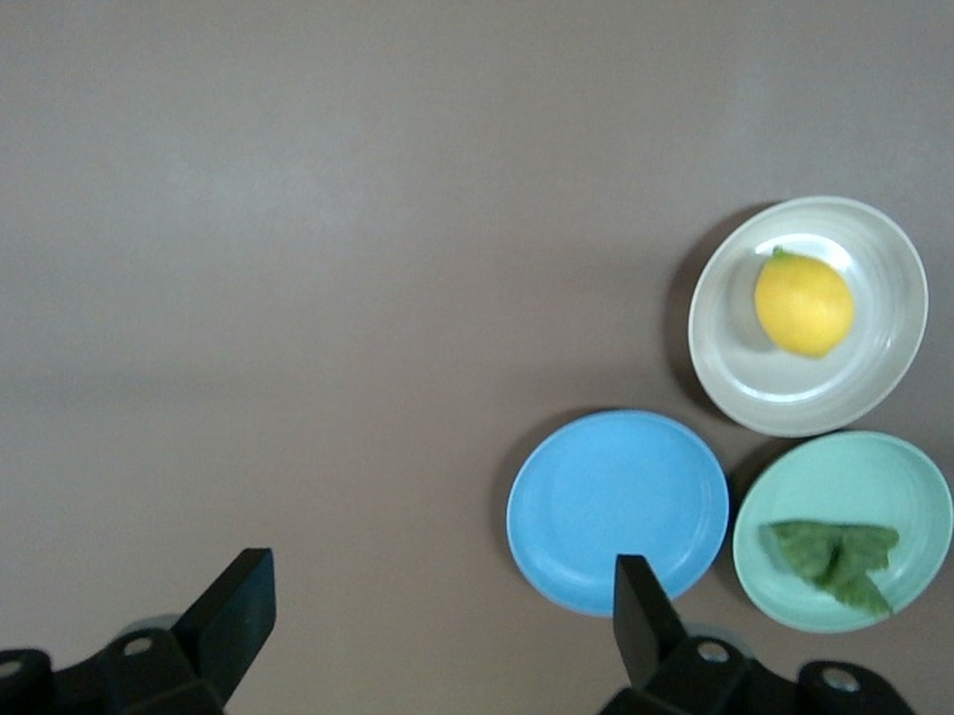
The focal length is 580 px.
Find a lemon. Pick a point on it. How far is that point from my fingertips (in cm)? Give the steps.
Where the fingertips would meet: at (445, 582), depth: about 16.4 cm
Lemon: at (804, 303), depth: about 43.0 cm
Forward = object depth - fingertip depth = 43.0 - 16.4 = 26.6 cm
Right of the fingertips: about 25.2 cm
Down from the fingertips: about -10.8 cm
Distance = sqrt(forward^2 + right^2 + down^2) = sqrt(26.6^2 + 25.2^2 + (-10.8)^2) = 38.2 cm
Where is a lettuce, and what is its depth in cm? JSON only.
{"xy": [834, 553], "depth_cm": 53.2}
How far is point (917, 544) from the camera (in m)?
0.528
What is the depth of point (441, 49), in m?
0.449
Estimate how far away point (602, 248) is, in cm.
48.4
